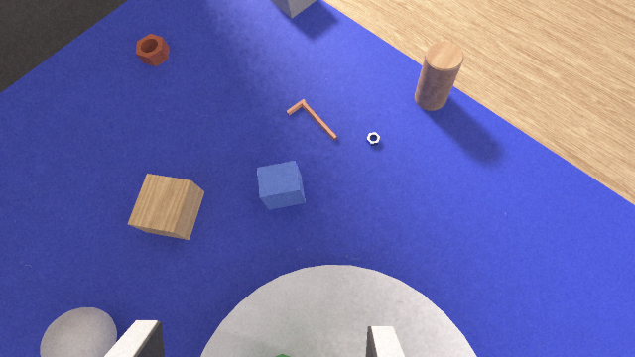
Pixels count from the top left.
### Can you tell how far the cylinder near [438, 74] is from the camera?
0.259 m

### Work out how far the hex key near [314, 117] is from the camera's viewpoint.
0.307 m

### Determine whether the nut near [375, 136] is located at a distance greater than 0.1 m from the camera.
yes

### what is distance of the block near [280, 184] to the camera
0.257 m

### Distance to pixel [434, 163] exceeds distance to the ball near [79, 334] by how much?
0.060 m

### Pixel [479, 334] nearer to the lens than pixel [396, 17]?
yes

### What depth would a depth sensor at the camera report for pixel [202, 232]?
0.283 m

